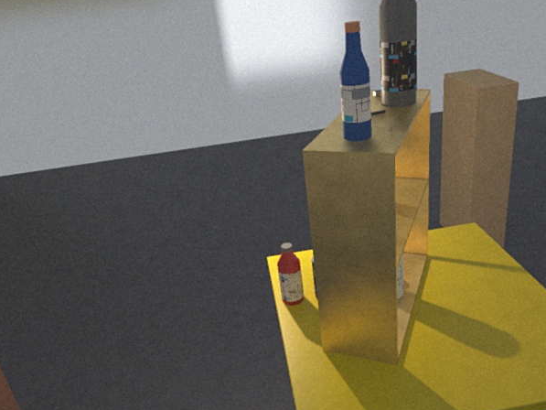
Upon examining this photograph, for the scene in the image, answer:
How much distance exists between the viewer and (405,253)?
156.7 cm

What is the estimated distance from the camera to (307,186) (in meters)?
1.039

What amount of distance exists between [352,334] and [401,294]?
25.6 centimetres

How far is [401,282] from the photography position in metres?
1.345

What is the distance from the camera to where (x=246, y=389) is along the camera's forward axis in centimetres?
240.3

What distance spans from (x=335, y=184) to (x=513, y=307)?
659mm

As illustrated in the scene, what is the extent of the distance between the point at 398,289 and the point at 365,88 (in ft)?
2.016

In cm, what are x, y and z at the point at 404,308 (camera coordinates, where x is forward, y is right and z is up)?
(132.2, 35.8, -28.1)

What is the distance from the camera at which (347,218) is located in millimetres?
1035

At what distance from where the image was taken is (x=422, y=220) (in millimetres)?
1501

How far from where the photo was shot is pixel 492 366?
43.94 inches

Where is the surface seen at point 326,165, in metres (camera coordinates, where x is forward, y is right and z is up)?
(0.999, 0.109, 0.081)

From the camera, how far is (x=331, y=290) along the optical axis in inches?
44.82

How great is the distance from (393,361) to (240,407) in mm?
1359

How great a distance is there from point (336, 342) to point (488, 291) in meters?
0.484

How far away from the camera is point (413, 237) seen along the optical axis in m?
1.539

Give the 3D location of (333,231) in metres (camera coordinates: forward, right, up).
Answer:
(1.063, 0.132, -0.056)
